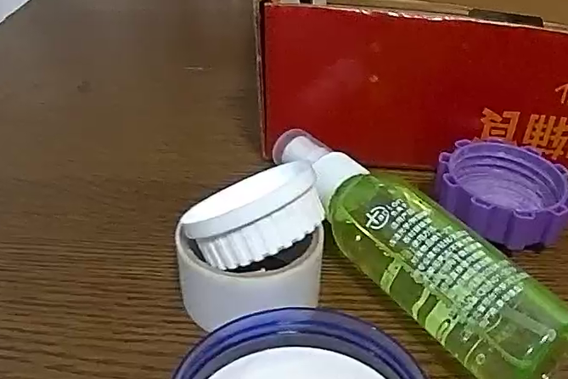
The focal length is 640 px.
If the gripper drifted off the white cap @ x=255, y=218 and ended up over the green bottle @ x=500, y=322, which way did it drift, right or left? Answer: right
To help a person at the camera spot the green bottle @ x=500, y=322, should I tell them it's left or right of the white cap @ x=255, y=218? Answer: right
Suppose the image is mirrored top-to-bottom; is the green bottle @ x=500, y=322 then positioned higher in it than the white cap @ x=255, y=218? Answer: yes
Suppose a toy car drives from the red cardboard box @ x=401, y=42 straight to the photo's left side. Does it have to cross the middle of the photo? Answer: yes
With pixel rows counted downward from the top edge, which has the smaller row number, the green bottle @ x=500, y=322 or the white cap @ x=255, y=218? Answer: the white cap
